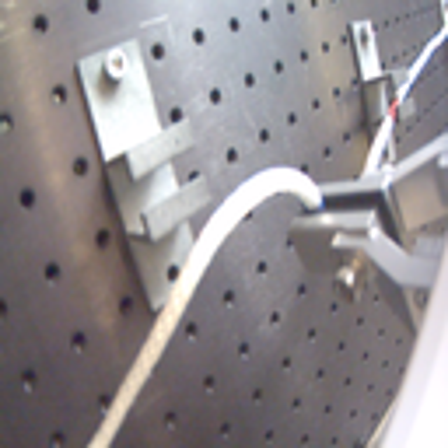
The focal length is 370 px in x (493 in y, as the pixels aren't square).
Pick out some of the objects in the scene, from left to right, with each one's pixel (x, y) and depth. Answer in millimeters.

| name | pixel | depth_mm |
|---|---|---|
| metal bolt | [117, 64] | 145 |
| silver metal bracket | [134, 148] | 126 |
| silver metal bracket | [376, 82] | 251 |

